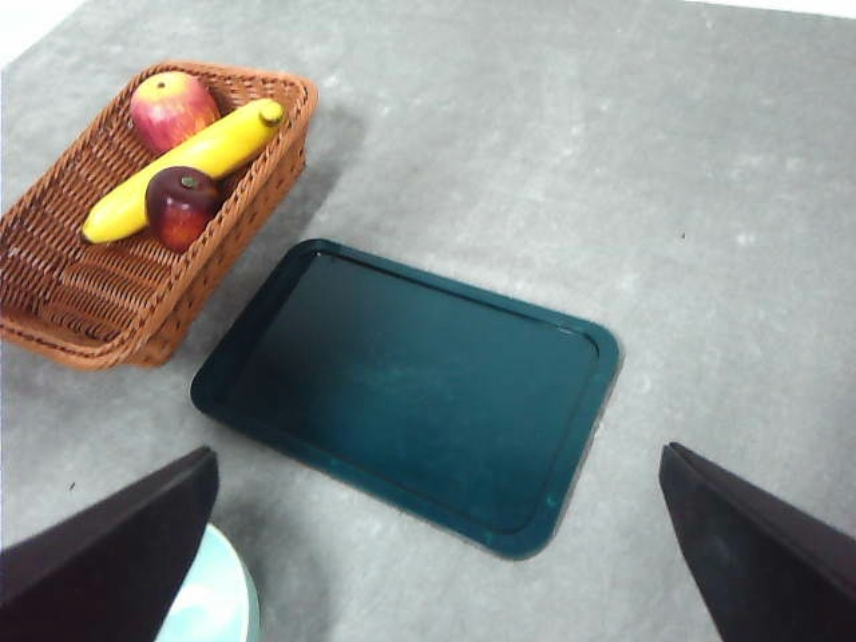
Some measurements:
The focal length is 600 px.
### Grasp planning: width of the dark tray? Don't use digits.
six inches

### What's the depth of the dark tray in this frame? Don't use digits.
sixteen inches

